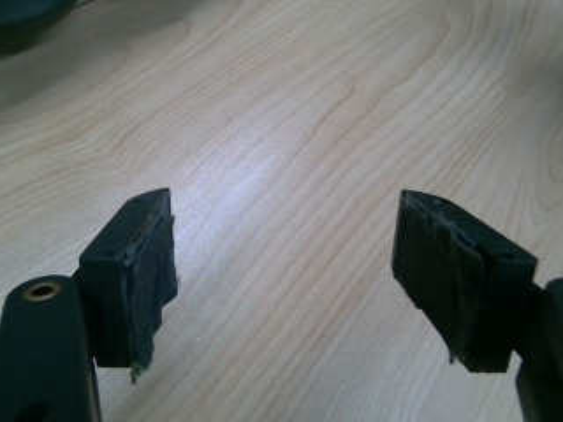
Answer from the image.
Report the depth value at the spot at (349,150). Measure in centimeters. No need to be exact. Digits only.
21
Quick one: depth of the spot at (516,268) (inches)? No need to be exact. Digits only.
3
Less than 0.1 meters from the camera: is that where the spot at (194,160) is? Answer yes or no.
No.
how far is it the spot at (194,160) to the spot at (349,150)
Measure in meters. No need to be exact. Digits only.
0.08
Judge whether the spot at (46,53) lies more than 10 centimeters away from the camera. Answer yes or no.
Yes.
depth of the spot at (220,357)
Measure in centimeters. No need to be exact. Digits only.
14
